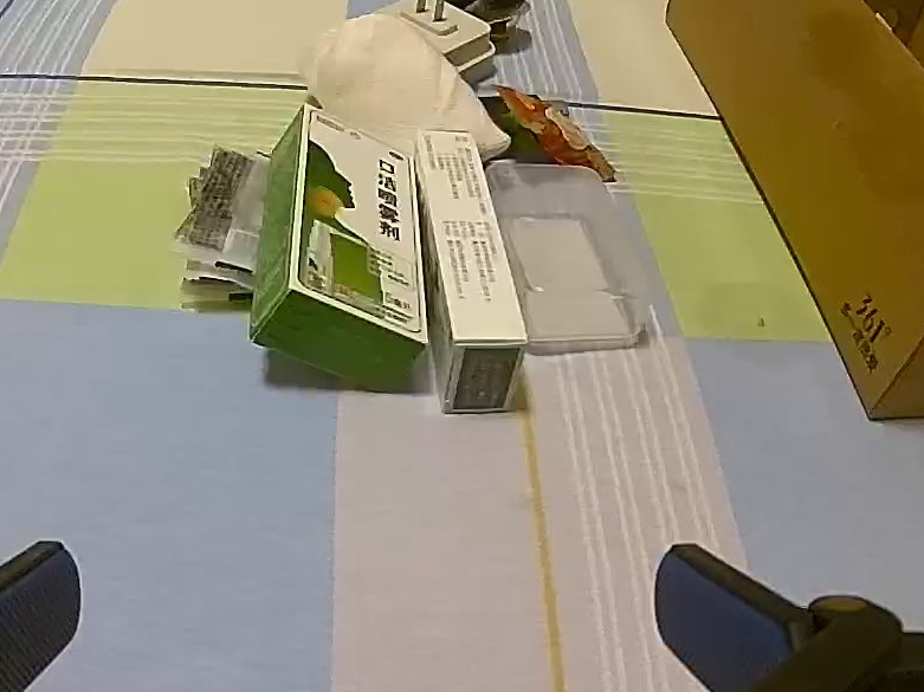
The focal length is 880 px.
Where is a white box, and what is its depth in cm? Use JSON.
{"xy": [471, 272], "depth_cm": 31.5}
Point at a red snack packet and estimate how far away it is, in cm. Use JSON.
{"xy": [554, 130], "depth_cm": 40.4}
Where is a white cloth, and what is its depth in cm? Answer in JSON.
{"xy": [394, 71], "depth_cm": 39.3}
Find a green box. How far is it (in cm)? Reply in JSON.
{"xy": [347, 249], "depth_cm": 31.4}
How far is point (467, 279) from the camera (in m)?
0.31
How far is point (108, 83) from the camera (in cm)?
44.7
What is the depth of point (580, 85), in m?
0.48
